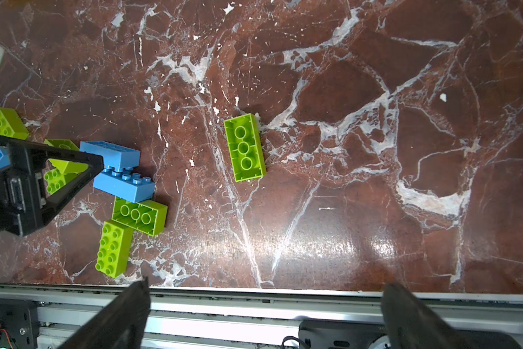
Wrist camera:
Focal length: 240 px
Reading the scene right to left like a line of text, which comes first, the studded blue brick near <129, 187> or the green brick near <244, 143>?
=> the green brick
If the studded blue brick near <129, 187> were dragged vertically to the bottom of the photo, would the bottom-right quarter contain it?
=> no
